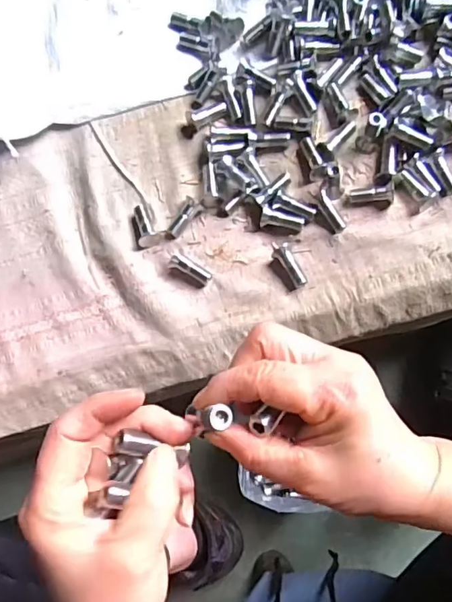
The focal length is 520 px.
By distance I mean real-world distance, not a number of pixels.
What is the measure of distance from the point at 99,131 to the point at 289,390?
0.349 metres

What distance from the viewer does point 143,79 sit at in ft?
1.582

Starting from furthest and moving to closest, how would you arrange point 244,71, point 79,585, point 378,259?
point 244,71, point 378,259, point 79,585

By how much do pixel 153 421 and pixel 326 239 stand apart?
9.25 inches

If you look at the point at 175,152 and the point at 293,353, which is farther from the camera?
the point at 175,152

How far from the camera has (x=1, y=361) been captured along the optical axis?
449 millimetres

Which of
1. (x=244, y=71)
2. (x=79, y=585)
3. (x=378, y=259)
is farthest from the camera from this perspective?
(x=244, y=71)

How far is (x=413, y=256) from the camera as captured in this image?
40.9cm

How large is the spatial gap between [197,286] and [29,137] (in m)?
0.207

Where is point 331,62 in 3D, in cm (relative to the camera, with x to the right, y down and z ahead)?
(9.2, -20.7, 45.0)

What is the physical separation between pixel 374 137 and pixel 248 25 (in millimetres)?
162

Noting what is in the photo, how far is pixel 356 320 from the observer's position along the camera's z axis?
1.388 feet

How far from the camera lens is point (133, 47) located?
0.486 meters

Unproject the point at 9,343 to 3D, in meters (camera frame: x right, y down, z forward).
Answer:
(-0.186, 0.037, 0.452)

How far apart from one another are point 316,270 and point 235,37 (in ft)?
0.748

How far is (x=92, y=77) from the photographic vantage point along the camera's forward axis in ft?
1.600

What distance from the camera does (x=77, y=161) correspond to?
0.482 meters

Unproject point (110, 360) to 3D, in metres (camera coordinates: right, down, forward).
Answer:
(-0.095, 0.050, 0.433)

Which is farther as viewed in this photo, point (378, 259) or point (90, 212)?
point (90, 212)

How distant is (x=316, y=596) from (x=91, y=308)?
0.352 m

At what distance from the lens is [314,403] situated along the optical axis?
0.737ft

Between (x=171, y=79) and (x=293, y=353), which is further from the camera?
(x=171, y=79)

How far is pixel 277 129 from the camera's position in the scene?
17.65 inches
